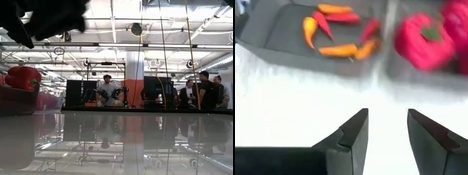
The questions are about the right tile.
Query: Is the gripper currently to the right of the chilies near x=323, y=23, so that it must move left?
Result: yes
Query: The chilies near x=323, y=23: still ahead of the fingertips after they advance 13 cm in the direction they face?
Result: yes
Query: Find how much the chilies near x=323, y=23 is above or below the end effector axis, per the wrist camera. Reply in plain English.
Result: Moving 6.1 cm up aligns it.
